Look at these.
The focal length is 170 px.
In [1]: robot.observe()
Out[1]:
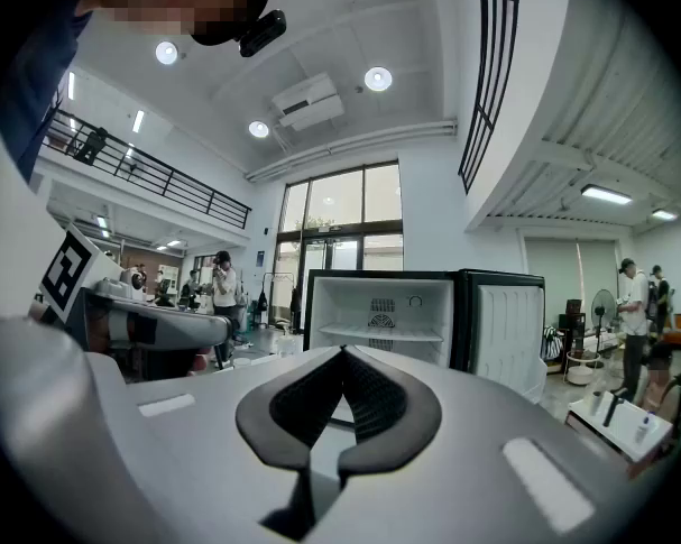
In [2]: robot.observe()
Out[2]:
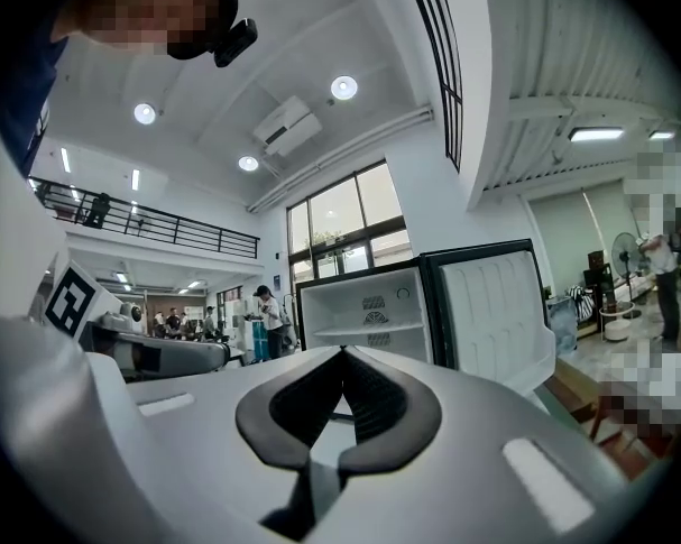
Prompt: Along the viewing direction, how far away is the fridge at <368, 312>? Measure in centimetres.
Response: 66 cm or so.

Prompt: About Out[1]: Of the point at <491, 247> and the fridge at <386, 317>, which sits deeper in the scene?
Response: The point at <491, 247> is the farther one.

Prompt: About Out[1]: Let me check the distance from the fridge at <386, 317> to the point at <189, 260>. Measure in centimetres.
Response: 736 cm

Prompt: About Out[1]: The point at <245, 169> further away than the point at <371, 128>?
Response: yes

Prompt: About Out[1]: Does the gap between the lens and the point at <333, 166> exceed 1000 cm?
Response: no

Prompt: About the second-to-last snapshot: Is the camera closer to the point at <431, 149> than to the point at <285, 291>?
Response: yes

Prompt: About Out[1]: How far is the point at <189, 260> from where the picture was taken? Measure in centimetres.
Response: I'd say 509 cm.

